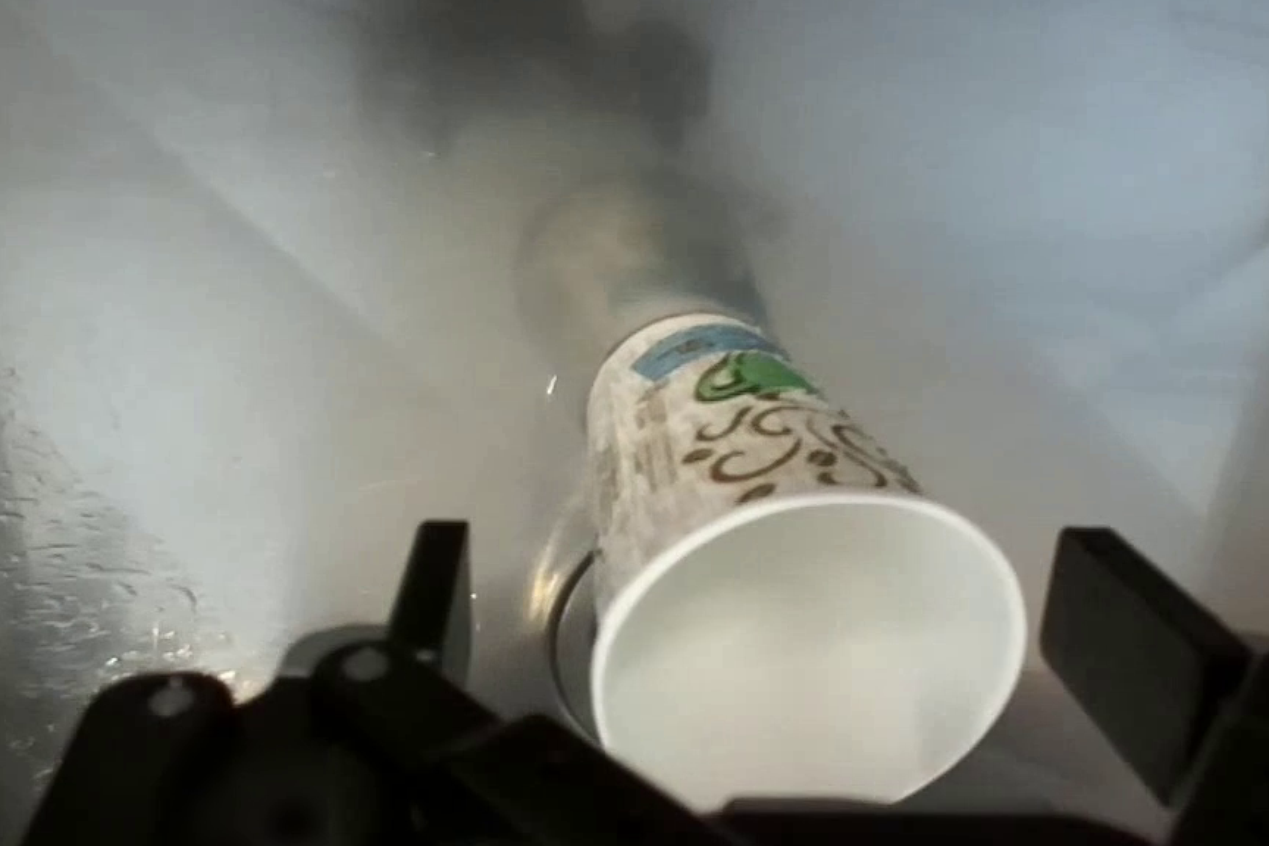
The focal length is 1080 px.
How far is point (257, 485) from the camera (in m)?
0.31
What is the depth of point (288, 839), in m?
0.12
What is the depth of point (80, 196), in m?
0.26
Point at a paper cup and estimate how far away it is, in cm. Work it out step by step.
Location: (811, 601)
Endpoints: (595, 562), (1005, 558)
Size in the image = sqrt((1005 - 595)^2 + (562 - 558)^2) = 410 px
Physical size ≈ 7.9 cm
Depth = focal length * physical size / size in the image = 1080 * 7.9 / 410 = 20.8 cm
